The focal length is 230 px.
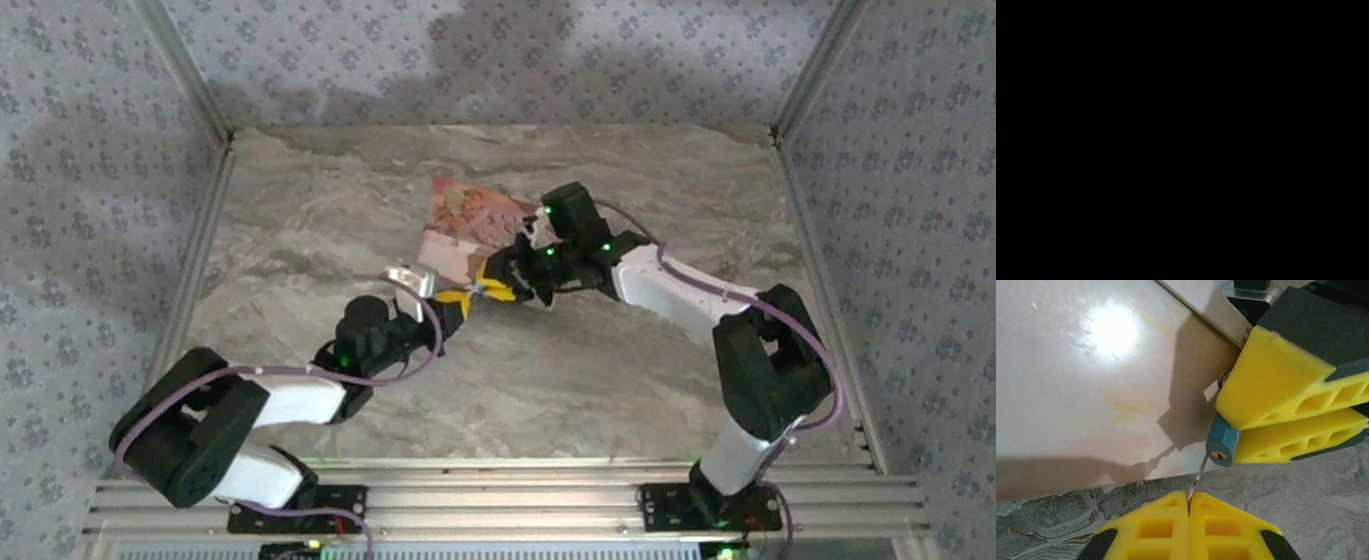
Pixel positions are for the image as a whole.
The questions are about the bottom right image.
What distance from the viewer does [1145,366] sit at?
8.1 cm

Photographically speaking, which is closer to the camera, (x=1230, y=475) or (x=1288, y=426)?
(x=1288, y=426)

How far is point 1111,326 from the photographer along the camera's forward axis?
67 millimetres

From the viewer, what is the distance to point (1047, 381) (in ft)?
0.203

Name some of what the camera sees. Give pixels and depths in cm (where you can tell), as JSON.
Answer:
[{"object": "thin metal key", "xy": [1198, 475]}, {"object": "teal-blue padlock", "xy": [1223, 445], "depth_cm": 8.8}]

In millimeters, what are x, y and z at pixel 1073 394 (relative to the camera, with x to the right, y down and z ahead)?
(-33, -8, 68)

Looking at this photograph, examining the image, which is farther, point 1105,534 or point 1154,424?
point 1154,424

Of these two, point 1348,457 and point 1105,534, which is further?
point 1348,457

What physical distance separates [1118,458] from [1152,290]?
62mm

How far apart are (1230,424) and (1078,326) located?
6.2cm

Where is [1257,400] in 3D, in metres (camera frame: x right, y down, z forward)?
(0.026, -0.007, 0.082)

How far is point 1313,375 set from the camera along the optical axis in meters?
0.072

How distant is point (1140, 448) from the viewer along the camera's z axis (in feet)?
0.322

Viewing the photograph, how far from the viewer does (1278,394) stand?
78 millimetres

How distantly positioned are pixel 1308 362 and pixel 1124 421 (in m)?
0.067

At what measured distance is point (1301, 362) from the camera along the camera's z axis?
7.5cm

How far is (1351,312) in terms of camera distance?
0.082 meters

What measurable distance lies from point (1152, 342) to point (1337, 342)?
62mm
